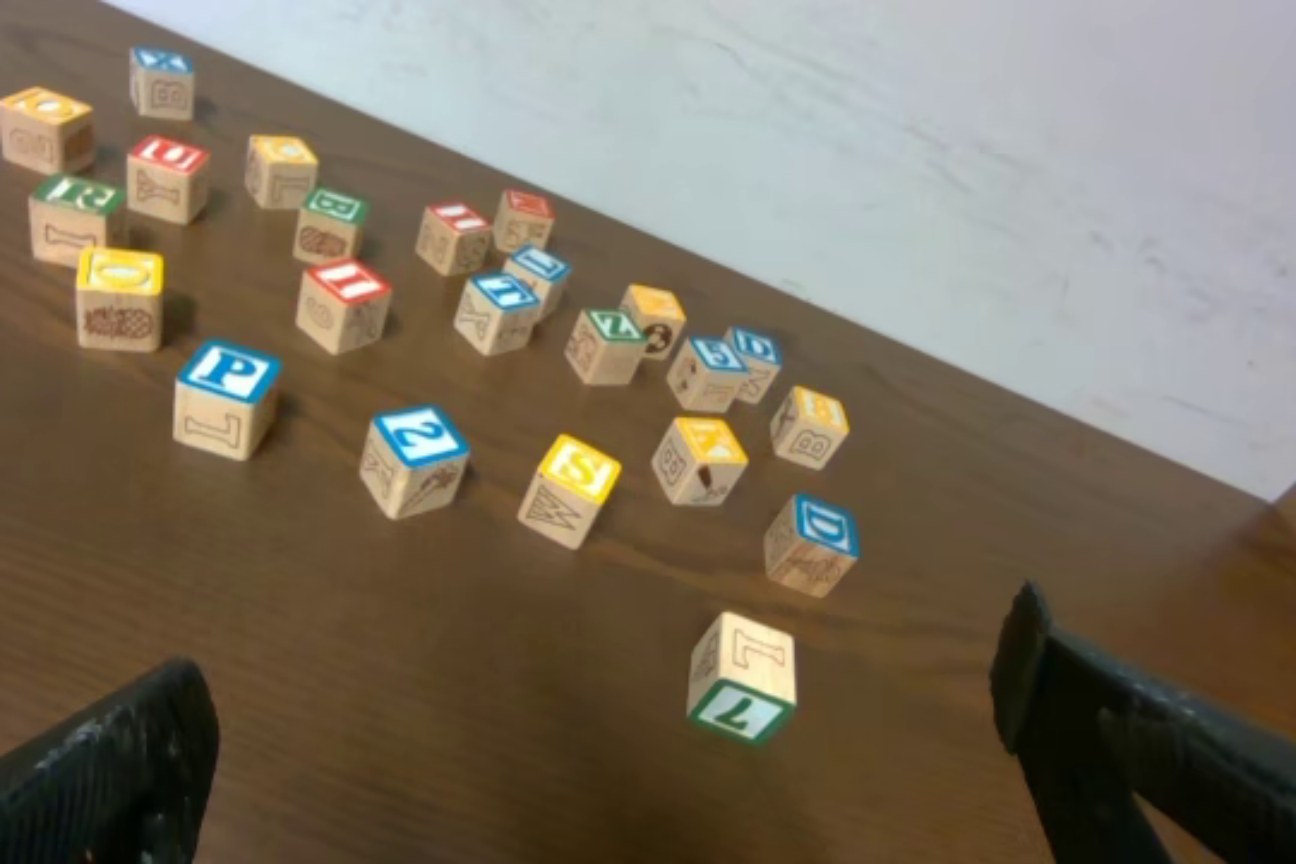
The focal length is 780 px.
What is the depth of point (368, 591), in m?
0.28
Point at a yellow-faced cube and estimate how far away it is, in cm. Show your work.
Location: (577, 471)
Edges: (546, 536), (591, 446)
Span in the image = √((591 − 546)² + (536 − 446)²) = 101 px
Actual span ≈ 4.2 cm
Distance from the camera = focal length × actual span ÷ span in the image = 780 × 4.2 ÷ 101 = 32.4 cm
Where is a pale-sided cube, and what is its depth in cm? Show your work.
Location: (416, 445)
Edges: (362, 472), (470, 448)
Span in the image = √((470 − 362)² + (472 − 448)²) = 111 px
Actual span ≈ 4.5 cm
Distance from the camera = focal length × actual span ÷ span in the image = 780 × 4.5 ÷ 111 = 31.6 cm
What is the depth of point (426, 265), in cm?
45.8
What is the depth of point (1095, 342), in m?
0.59
